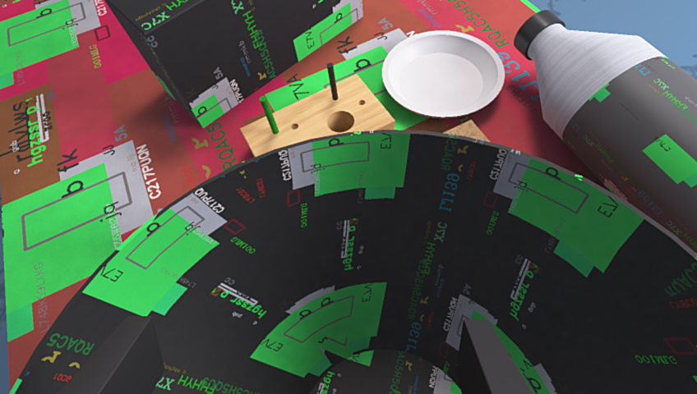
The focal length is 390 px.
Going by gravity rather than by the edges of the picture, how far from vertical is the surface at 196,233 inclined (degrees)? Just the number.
18
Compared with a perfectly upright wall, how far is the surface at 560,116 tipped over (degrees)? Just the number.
0
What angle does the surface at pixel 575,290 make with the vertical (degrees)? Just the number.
26
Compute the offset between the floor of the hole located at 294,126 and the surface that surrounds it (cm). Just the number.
0.4
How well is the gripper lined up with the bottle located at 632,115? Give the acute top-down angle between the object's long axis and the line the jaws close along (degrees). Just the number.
65
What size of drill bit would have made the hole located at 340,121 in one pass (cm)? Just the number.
1.9
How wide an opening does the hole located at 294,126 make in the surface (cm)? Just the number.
0.5
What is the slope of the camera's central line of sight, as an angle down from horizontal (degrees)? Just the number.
60
